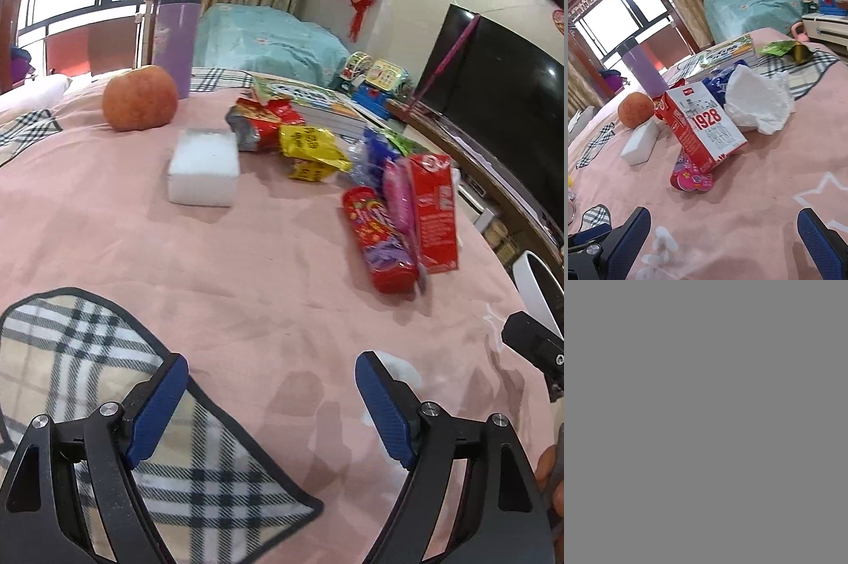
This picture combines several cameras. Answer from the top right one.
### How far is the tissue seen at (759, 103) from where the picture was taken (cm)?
That's 19.5 centimeters.

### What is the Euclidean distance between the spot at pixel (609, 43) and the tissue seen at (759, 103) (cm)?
roughly 420.7 centimeters

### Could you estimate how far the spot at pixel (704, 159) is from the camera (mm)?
Approximately 175 millimeters.

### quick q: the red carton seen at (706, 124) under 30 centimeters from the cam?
yes

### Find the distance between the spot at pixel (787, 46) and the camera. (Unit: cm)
That's 29.4 centimeters.

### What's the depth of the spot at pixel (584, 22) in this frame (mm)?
2842 millimeters, roughly.

